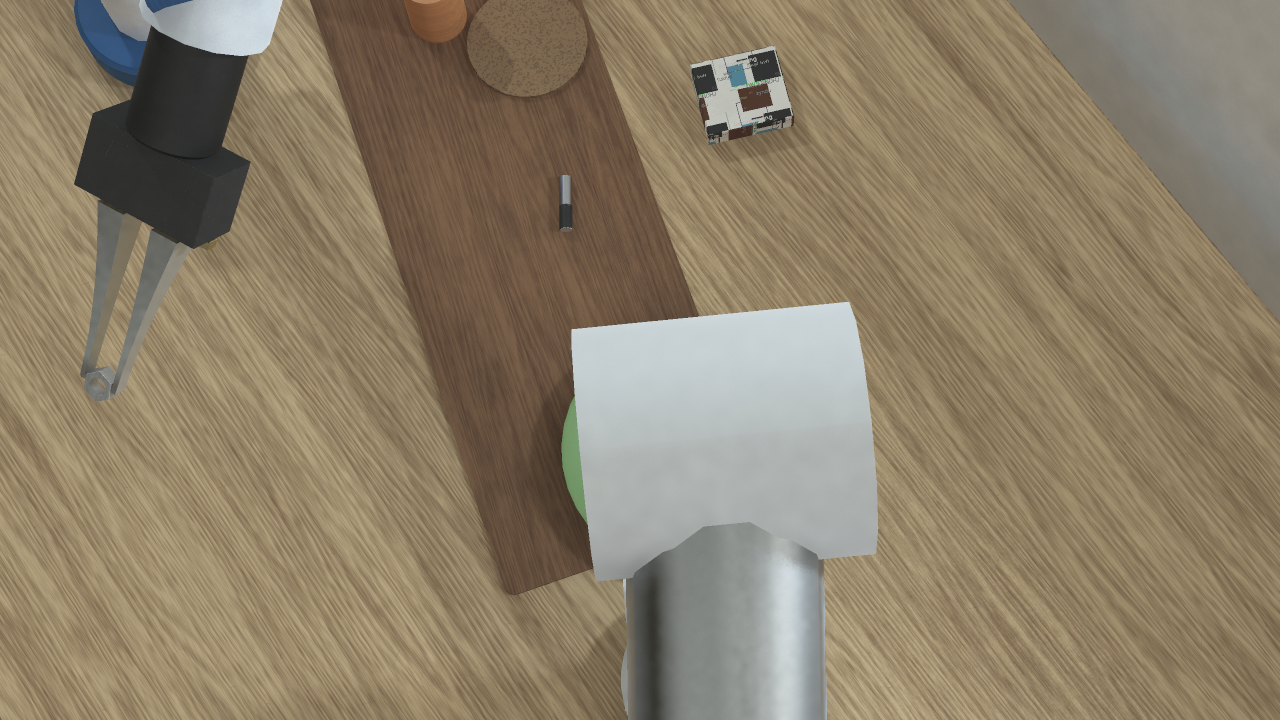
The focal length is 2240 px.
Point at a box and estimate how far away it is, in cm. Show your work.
Location: (742, 95)
Edge pixels: (698, 104), (785, 85)
Apparent size = √((785 - 698)² + (104 - 85)²) = 89 px
Physical size ≈ 7.0 cm
Distance = focal length · physical size / apparent size = 2240 · 7.0 / 89 = 176.2 cm
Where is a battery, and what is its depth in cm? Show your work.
Location: (565, 203)
Edge pixels: (566, 175), (566, 231)
Apparent size = 231 - 175 = 56 px
Physical size ≈ 4.5 cm
Distance = focal length · physical size / apparent size = 2240 · 4.5 / 56 = 180.0 cm
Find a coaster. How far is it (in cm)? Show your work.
Location: (527, 46)
Edge pixels: (468, 49), (586, 49)
Apparent size = 586 - 468 = 118 px
Physical size ≈ 9.4 cm
Distance = focal length · physical size / apparent size = 2240 · 9.4 / 118 = 178.4 cm
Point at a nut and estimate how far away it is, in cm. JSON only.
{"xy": [94, 386], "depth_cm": 142.0}
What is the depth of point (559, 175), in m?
1.755
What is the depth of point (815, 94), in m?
1.770
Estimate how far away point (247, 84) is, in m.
1.789
